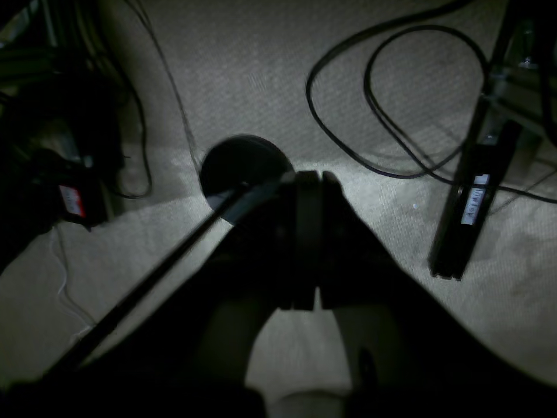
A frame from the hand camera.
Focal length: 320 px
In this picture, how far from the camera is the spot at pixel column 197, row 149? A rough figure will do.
about 0.86 m
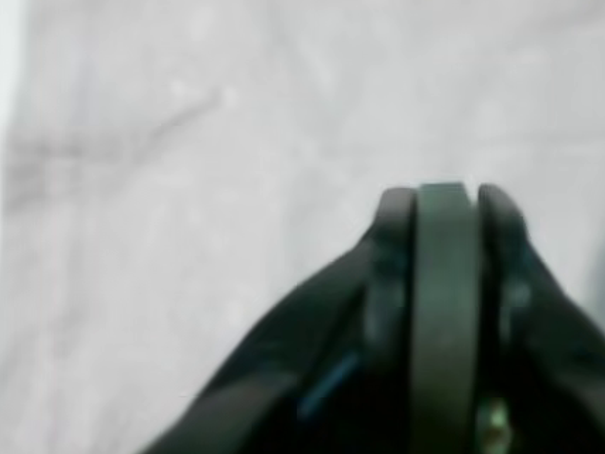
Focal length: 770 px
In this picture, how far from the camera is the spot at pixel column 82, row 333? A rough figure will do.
about 0.20 m
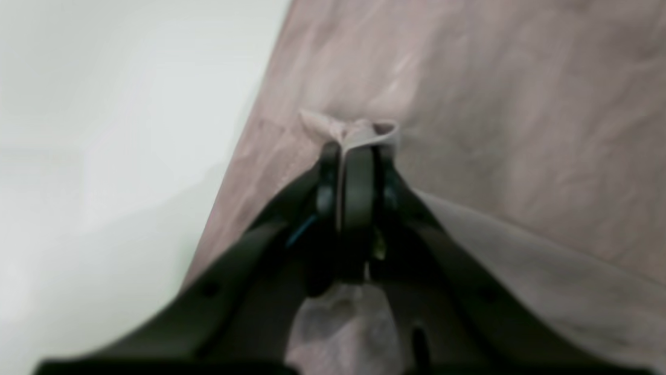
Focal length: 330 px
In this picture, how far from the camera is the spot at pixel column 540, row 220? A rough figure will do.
about 0.15 m
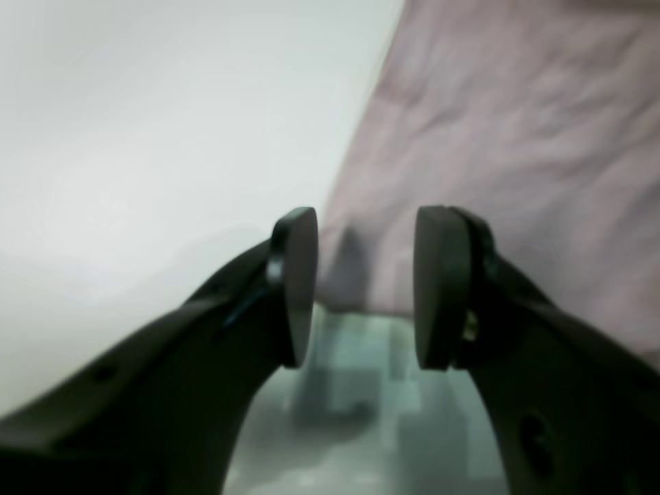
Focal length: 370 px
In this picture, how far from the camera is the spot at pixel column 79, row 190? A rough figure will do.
about 0.15 m
